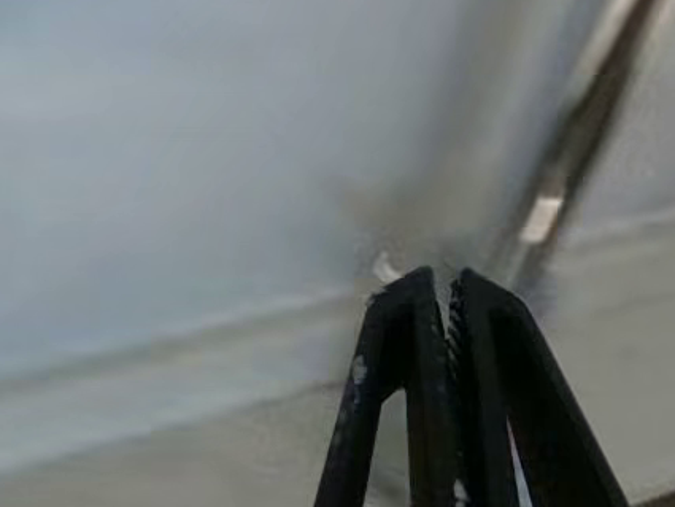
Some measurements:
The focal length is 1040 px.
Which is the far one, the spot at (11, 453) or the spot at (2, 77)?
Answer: the spot at (11, 453)
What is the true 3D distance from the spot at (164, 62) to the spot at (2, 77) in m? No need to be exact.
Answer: 0.04 meters
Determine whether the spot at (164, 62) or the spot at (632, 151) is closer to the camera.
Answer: the spot at (164, 62)
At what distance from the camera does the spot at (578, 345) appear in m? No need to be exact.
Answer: 0.50 meters
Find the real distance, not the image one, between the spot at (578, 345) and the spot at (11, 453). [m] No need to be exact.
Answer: 0.27 meters
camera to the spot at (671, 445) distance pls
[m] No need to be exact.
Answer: 0.47 meters
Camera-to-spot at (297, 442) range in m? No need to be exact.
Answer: 0.43 meters
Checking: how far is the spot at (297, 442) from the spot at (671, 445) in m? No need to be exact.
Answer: 0.17 meters
